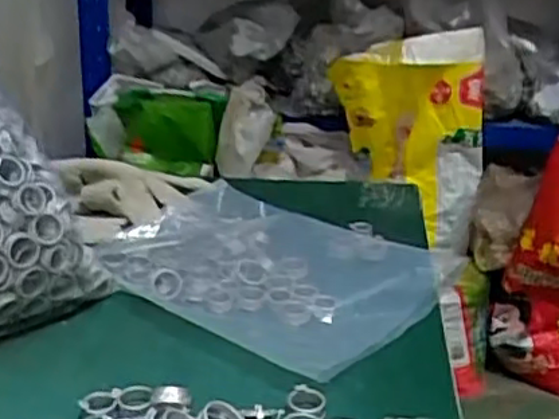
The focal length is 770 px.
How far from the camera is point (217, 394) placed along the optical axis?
57.2 cm

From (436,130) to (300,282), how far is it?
1.116 meters

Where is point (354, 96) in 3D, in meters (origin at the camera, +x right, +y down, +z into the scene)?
(0.174, -0.265, 1.817)

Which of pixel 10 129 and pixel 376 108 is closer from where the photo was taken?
pixel 10 129

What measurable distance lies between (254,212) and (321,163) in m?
1.206

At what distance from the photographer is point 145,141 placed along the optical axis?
202.3cm

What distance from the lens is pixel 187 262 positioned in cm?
68.4

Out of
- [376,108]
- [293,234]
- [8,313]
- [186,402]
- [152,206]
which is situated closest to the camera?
[186,402]

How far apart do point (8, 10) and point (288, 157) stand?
44.62 inches

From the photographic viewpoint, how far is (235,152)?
1831mm

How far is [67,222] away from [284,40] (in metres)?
1.738

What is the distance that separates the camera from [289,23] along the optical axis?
2.277 metres

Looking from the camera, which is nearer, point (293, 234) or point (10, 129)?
point (10, 129)

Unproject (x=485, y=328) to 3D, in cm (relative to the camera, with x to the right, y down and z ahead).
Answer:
(49.3, 28.5, 185.3)

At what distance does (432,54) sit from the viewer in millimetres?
1732

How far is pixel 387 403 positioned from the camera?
0.515 metres

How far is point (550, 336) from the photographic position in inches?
71.81

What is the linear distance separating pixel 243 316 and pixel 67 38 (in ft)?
5.148

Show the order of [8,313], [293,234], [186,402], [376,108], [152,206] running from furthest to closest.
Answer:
[376,108] → [152,206] → [293,234] → [8,313] → [186,402]

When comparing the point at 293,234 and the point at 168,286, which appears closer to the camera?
the point at 168,286

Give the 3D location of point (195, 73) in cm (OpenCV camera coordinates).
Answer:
(-26.5, -42.9, 243.9)

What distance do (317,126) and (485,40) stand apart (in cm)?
51.4

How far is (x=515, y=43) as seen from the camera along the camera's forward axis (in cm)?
180.1
